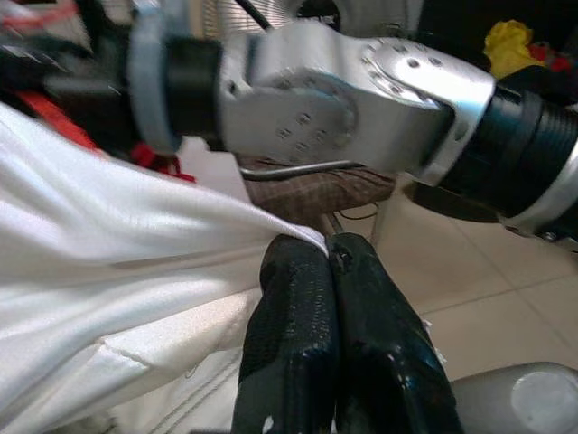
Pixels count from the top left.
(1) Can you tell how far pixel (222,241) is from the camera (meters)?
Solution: About 0.098 meters.
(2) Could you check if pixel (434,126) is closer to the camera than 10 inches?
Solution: Yes.
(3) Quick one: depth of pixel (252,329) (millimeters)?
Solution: About 68 millimeters.
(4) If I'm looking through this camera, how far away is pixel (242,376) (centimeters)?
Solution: About 6.3 centimeters.
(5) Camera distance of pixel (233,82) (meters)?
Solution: About 0.162 meters.
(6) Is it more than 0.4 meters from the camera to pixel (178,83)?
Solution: No.
